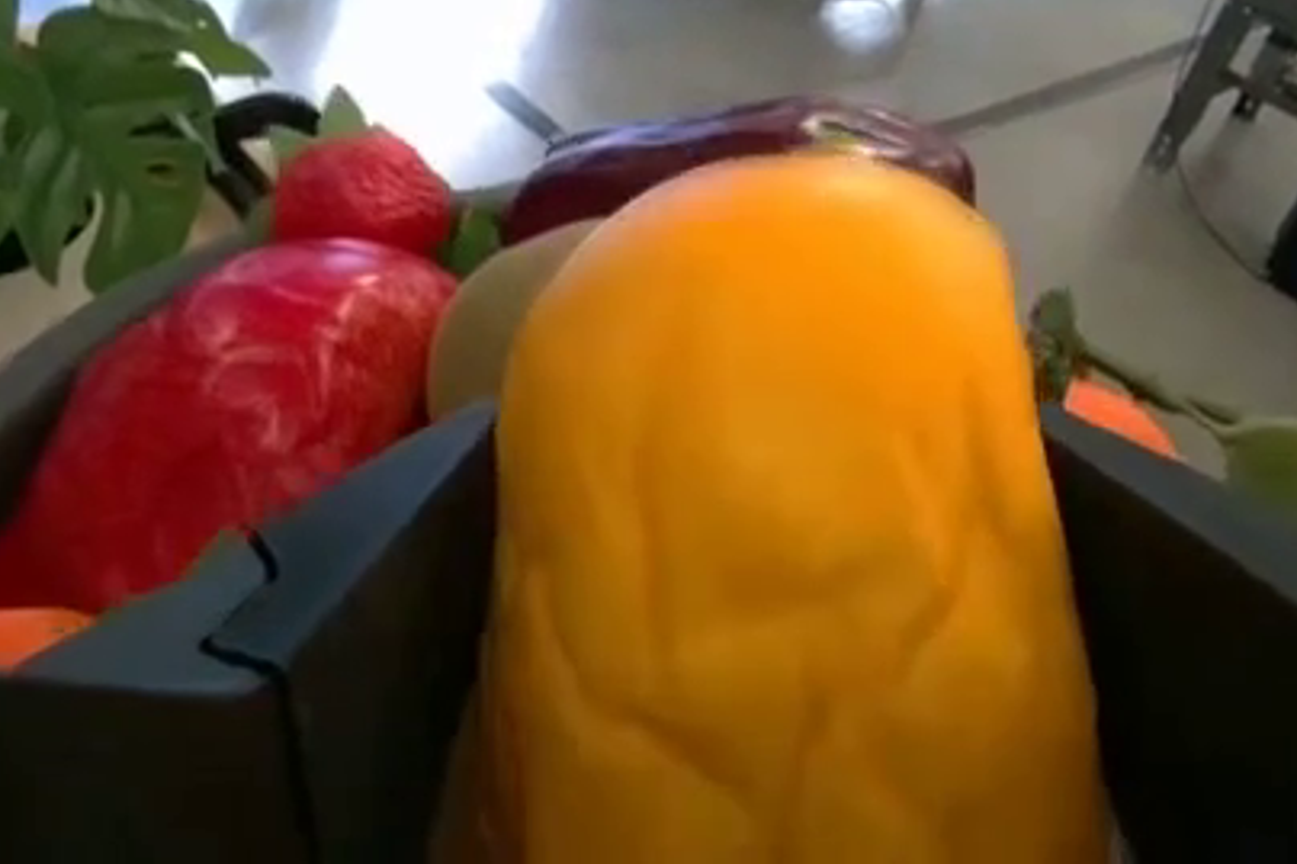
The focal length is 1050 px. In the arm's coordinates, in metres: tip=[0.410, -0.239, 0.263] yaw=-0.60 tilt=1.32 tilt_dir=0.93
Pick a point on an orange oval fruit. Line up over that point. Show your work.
Orange oval fruit: pixel (762, 415)
Where the gripper would land: (775, 458)
Gap right in the picture ≈ -0.008 m
Gap up in the picture ≈ -0.020 m, ignoring height (the point only appears above the landing spot because of the viewpoint)
Picture right, in the arm's axes = (cos(yaw), sin(yaw)) = (cos(-0.60), sin(-0.60)) = (0.825, -0.565)
Picture up, in the arm's axes = (-sin(yaw), cos(yaw)) = (0.565, 0.825)
Move = gap right × picture right + gap up × picture up = -0.008 × (0.825, -0.565) + (-0.020) × (0.565, 0.825) = (-0.018, -0.012) m
New position = tip + move = (0.410, -0.239) + (-0.018, -0.012) = (0.392, -0.251) m
Distance to move = √((-0.018)² + (-0.012)²) = 0.022 m
Lined up to begin with (within 0.02 m)? 0.022 ≥ 0.02, so no
